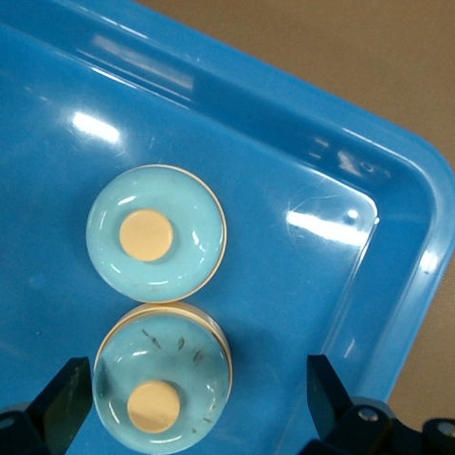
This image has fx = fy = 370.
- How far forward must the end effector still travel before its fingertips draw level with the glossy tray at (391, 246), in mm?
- About 11 millimetres
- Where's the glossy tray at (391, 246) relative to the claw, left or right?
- Right
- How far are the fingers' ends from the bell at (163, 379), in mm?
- About 28 millimetres
